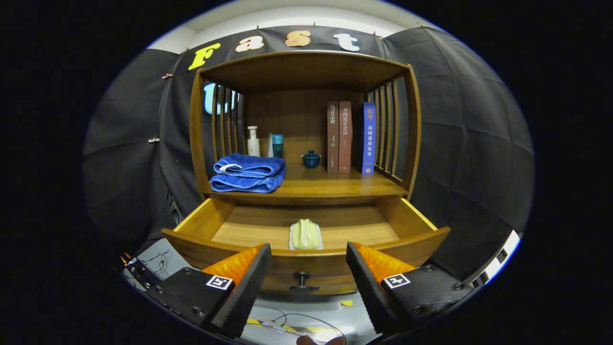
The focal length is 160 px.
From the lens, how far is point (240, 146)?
0.58 metres

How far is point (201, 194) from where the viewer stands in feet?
1.09

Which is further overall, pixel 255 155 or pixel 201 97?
pixel 255 155

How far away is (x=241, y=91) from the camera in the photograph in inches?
19.04

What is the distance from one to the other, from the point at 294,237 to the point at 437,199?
2.803 ft

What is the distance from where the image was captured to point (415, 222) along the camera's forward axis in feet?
0.90

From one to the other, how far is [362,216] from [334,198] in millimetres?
154

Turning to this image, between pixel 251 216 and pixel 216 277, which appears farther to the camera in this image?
pixel 251 216

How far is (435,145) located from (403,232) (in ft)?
2.25

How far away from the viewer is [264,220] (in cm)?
42.1

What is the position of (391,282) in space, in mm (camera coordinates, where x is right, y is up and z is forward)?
(44, -65, 58)

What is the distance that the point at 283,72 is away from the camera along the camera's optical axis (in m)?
0.35

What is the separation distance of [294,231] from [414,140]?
1.236ft

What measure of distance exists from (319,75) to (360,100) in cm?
25.8

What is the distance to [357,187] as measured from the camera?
38.5 cm

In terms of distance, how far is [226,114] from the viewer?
448 millimetres

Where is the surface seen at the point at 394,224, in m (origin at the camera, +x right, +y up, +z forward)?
(0.226, -0.138, 0.358)

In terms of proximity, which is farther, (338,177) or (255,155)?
(255,155)

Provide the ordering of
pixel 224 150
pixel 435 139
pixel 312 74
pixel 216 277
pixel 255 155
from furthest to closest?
pixel 435 139 → pixel 255 155 → pixel 224 150 → pixel 312 74 → pixel 216 277

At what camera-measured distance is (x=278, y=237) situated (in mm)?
352

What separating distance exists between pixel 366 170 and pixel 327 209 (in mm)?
192

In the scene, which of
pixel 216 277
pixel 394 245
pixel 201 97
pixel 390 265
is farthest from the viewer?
pixel 201 97

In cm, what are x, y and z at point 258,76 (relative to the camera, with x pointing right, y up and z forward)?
(-15.7, 35.6, 36.1)
